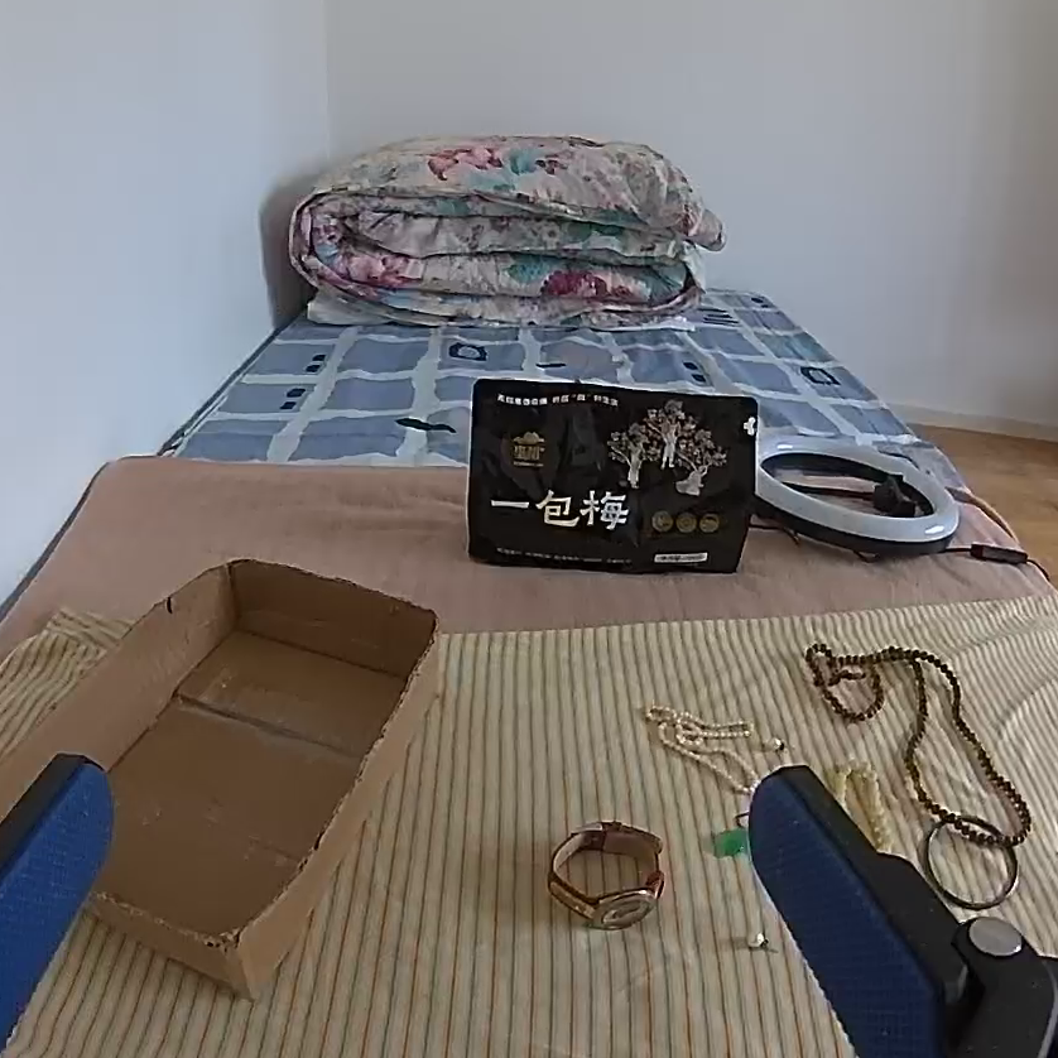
<question>Standing equally far from each, which of the brown-strap watch or the black snack bag at (585, 476) would call for the longer focal length to fill the shot?</question>
<answer>the brown-strap watch</answer>
<question>Moving the cardboard box at (255, 710) away from the photo's centre by pushing: which side is the pusher on, left or right?</question>
<answer>right</answer>
